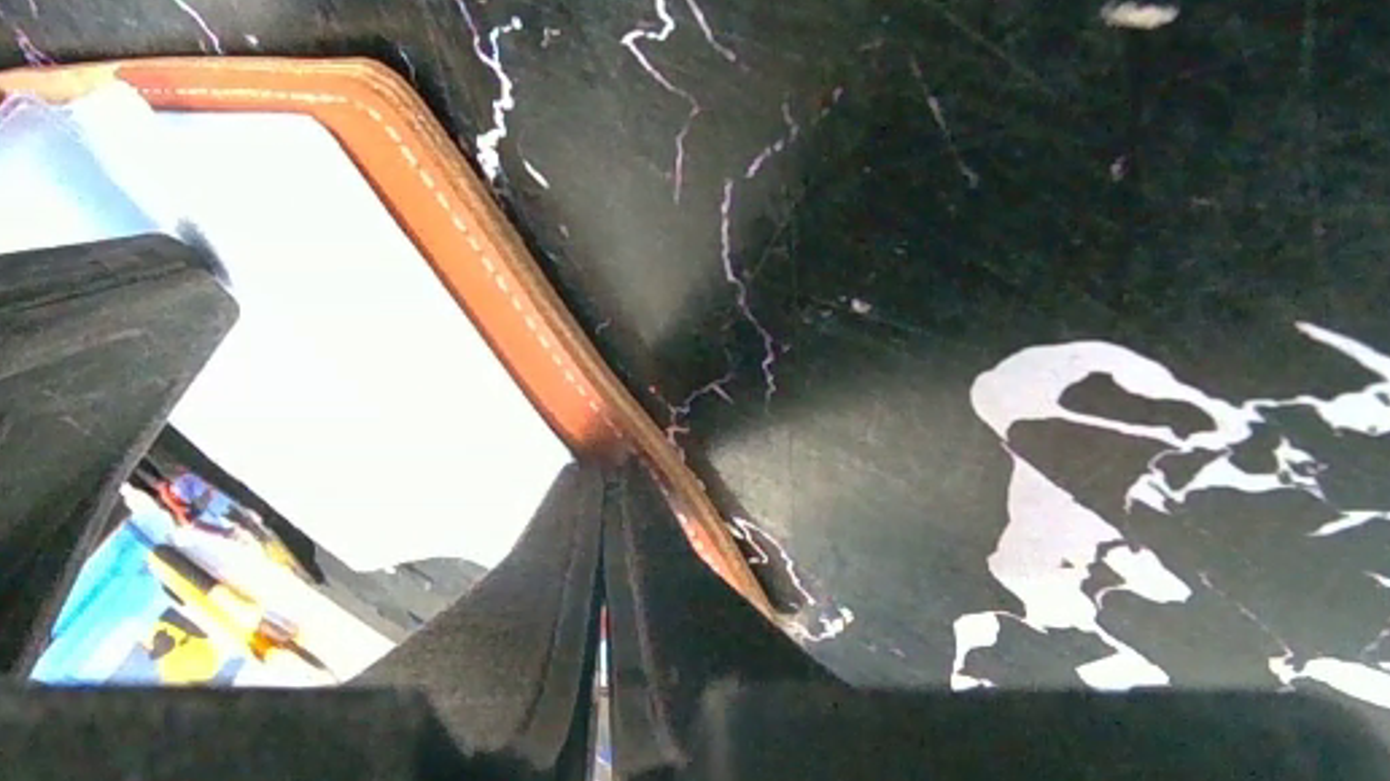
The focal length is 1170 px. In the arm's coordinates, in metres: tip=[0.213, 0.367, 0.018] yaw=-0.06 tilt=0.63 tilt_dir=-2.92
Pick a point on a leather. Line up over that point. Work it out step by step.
Leather: pixel (351, 92)
Where the gripper would land: (624, 448)
Offset right in the image ≈ -0.028 m
Offset up in the image ≈ 0.053 m
Image right, in the arm's axes = (cos(yaw), sin(yaw)) = (cos(-0.06), sin(-0.06)) = (0.998, -0.060)
Image up, in the arm's axes = (-sin(yaw), cos(yaw)) = (0.060, 0.998)
Move = offset right × image right + offset up × image up = -0.028 × (0.998, -0.060) + 0.053 × (0.060, 0.998) = (-0.025, 0.055) m
Goal = tip + move = (0.213, 0.367) + (-0.025, 0.055) = (0.188, 0.422) m
Length of the move = √((-0.025)² + 0.055²) = 0.060 m
Lined up before the move (within 0.02 m)? 0.060 ≥ 0.02, so no
